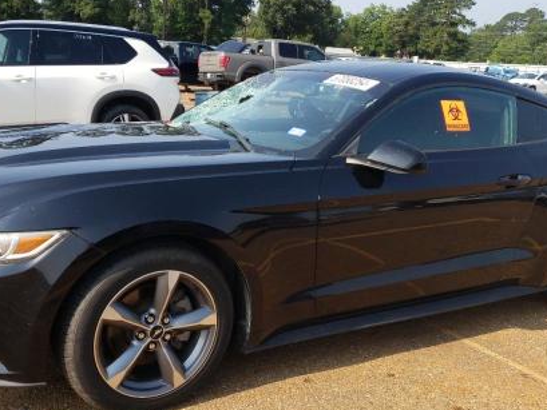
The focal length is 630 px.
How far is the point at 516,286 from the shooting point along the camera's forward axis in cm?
371

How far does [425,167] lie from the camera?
296 cm

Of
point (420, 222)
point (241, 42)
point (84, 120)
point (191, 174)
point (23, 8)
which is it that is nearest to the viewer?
point (191, 174)

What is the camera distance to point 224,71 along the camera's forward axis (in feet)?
63.3

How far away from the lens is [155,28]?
65300mm

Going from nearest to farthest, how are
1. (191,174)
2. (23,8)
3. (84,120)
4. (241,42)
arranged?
(191,174), (84,120), (241,42), (23,8)

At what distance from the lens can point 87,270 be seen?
2.36m

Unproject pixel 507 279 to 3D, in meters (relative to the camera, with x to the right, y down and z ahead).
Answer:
(1.34, 0.43, 3.63)

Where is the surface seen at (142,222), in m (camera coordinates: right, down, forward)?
(-0.50, 0.07, 2.40)

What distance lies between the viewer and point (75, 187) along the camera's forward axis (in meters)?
2.39

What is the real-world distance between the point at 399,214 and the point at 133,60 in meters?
5.60

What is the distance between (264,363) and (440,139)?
1483mm

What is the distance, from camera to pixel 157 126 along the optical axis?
3.60 m

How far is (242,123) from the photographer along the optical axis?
3.45 metres

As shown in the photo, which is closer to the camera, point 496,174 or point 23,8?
point 496,174

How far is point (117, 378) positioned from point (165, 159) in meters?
0.93

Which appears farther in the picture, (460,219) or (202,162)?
(460,219)

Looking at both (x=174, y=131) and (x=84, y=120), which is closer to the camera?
(x=174, y=131)

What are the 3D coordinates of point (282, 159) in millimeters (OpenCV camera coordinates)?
(42, -205, 2866)

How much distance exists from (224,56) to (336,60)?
1578 centimetres

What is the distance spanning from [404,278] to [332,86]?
3.69 ft

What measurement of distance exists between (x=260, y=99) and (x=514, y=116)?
148 cm

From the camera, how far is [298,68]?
3.92 metres
